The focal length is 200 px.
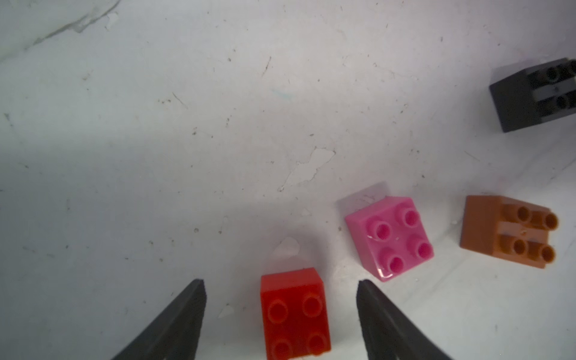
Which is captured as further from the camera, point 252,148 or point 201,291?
point 252,148

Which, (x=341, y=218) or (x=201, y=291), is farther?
(x=341, y=218)

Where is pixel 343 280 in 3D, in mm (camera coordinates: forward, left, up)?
(119, -36, -57)

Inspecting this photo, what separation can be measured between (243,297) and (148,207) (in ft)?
0.23

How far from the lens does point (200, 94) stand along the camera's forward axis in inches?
4.71

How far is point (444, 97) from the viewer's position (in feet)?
0.43

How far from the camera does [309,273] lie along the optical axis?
0.11 metres

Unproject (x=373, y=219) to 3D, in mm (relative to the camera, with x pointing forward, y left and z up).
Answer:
(103, -46, -20)

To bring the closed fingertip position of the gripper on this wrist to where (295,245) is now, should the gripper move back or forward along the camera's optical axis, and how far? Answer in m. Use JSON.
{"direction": "forward", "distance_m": 0.023}

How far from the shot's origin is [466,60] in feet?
0.44

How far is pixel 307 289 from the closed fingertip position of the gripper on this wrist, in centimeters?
1.2

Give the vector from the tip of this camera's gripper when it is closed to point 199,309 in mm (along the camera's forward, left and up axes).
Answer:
(-5, 37, -5)

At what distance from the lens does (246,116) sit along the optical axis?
0.397 feet

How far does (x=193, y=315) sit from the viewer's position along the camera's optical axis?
0.09 meters

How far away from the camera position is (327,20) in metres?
0.13

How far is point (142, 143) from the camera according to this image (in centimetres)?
11.5

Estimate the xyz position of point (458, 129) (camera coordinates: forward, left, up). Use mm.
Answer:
(131, -114, 29)

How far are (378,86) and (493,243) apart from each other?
0.341 feet

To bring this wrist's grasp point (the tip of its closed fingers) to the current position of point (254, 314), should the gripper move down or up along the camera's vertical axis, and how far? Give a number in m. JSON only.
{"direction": "down", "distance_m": 0.022}

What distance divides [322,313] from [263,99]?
11.2cm

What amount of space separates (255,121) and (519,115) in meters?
0.16

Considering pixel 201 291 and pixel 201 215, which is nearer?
pixel 201 291

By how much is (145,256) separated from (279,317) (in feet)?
0.26

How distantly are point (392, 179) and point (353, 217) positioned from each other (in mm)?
37

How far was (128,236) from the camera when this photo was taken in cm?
11.1
